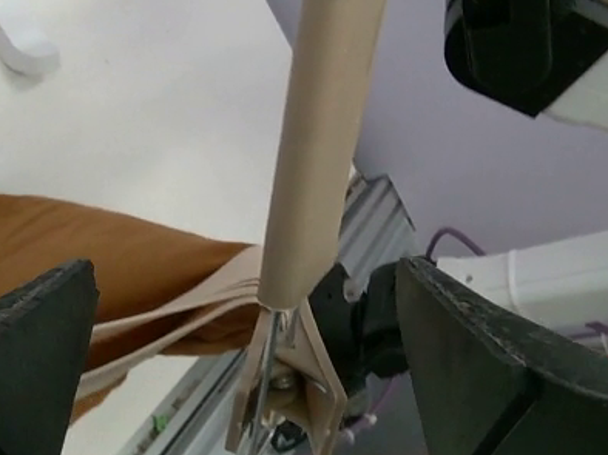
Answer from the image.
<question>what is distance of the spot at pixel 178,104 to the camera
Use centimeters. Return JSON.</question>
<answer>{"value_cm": 54.0}</answer>
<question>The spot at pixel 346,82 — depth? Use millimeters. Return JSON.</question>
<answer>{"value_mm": 118}</answer>
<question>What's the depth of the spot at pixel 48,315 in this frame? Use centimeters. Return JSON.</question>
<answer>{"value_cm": 11.5}</answer>
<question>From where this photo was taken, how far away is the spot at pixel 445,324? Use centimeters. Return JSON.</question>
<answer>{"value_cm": 11.0}</answer>
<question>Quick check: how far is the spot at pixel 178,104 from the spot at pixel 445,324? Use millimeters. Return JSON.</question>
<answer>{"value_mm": 471}</answer>
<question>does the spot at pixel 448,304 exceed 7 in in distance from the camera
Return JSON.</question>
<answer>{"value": false}</answer>
